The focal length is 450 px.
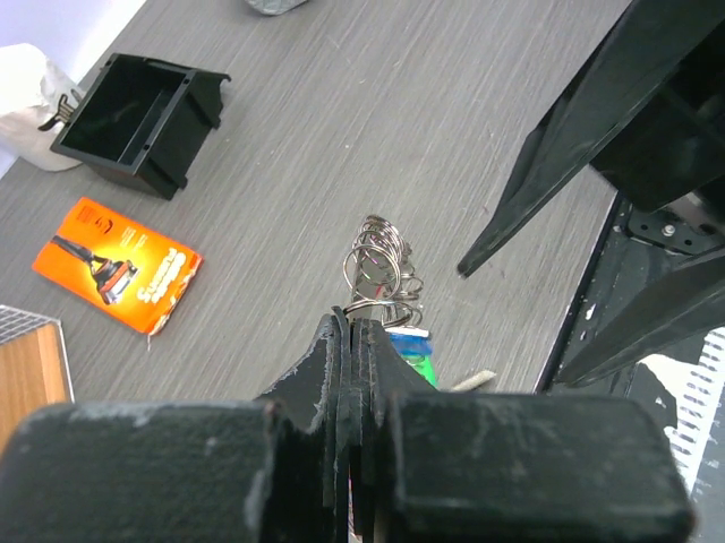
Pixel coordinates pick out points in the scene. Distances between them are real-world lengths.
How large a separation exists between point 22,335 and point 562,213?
1.952ft

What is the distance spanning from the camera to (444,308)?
1.444 feet

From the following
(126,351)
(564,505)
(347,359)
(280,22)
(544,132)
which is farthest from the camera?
(280,22)

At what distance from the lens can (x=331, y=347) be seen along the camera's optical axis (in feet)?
0.361

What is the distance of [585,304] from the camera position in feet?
1.385

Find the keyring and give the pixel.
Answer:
[380,255]

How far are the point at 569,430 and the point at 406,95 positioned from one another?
1.801 feet

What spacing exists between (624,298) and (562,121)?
1.112 feet

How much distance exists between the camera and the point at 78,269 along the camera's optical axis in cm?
49.2

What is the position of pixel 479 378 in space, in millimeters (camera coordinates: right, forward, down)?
(108, 412, 97)

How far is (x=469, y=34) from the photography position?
0.549 m

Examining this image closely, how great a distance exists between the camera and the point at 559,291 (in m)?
0.430

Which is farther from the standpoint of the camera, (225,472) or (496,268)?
(496,268)

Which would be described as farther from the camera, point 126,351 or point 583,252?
point 126,351

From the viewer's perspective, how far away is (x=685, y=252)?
1.372ft

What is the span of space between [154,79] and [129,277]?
268 mm

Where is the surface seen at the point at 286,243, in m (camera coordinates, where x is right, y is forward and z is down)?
(-0.085, 0.489, -0.033)

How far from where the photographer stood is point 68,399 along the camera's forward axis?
0.457m
